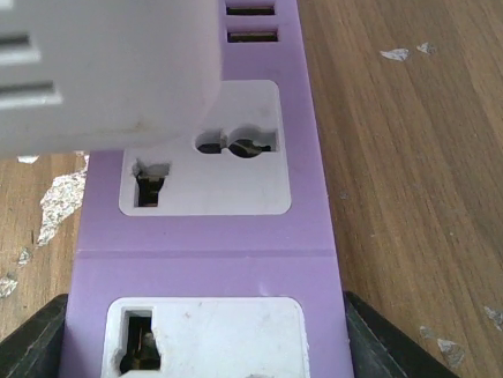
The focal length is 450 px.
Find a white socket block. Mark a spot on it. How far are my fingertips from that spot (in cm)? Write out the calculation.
Where the fingertips would meet: at (204, 320), depth ≈ 9.6 cm
White socket block: at (225, 342), depth ≈ 7.3 cm
Forward = object depth - fingertip depth = 7.3 - 9.6 = -2.3 cm
Right of the fingertips ≈ 0.3 cm
Down from the fingertips ≈ -0.4 cm
Total distance = sqrt(forward^2 + right^2 + down^2) = sqrt((-2.3)^2 + 0.3^2 + (-0.4)^2) = 2.4 cm
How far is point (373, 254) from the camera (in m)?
0.114
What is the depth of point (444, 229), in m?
0.118
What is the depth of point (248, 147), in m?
0.096
